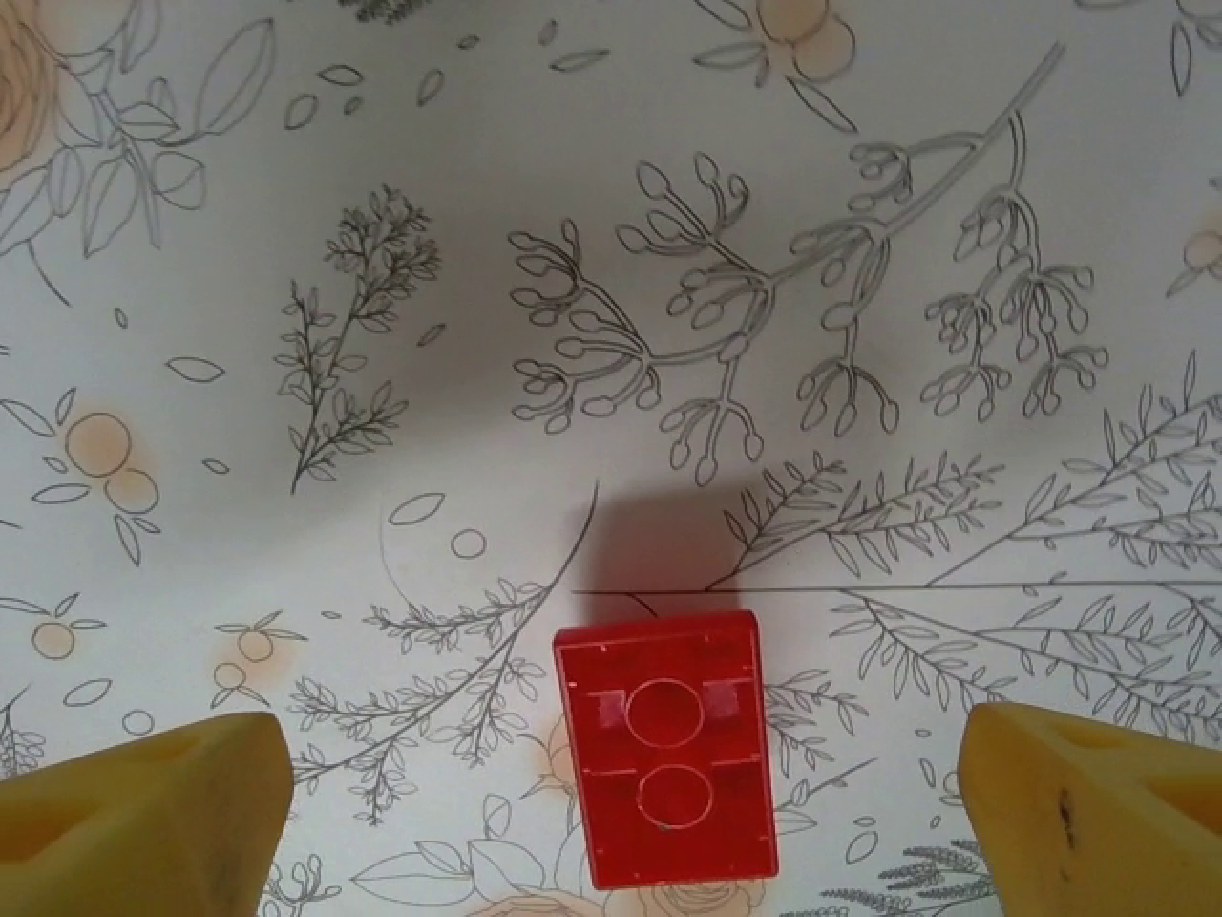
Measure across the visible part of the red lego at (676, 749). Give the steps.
Physical size ≈ 3.1 cm
Edge pixels: (575, 759), (765, 742)
Size in pixels = sqrt((765 - 575)^2 + (759 - 742)^2) = 191 px
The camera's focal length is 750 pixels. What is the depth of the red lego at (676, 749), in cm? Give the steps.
Depth = focal length * physical size / size in pixels = 750 * 3.1 / 191 = 12.2 cm
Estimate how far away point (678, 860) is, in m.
0.124
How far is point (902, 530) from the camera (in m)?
0.133
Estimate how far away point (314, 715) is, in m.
0.146
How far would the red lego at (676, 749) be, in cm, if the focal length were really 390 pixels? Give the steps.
Depth = focal length * physical size / size in pixels = 390 * 3.1 / 191 = 6.3 cm
